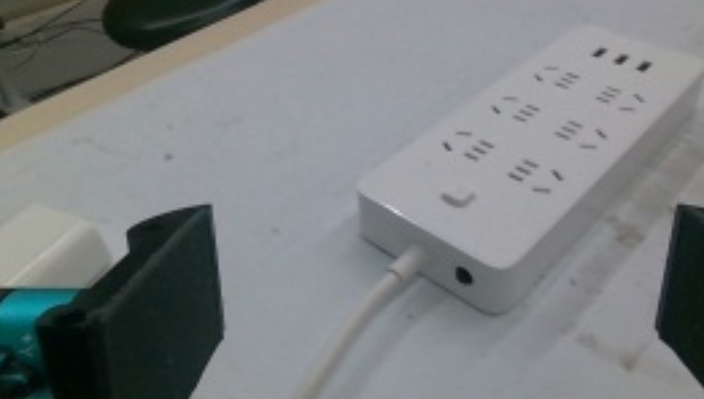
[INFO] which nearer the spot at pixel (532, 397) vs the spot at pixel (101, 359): The spot at pixel (101, 359).
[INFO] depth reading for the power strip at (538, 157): 27.8 centimeters.
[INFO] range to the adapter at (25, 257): 26.5 centimeters.
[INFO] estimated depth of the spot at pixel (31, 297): 8.2 centimeters.
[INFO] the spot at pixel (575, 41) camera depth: 36.3 centimeters.
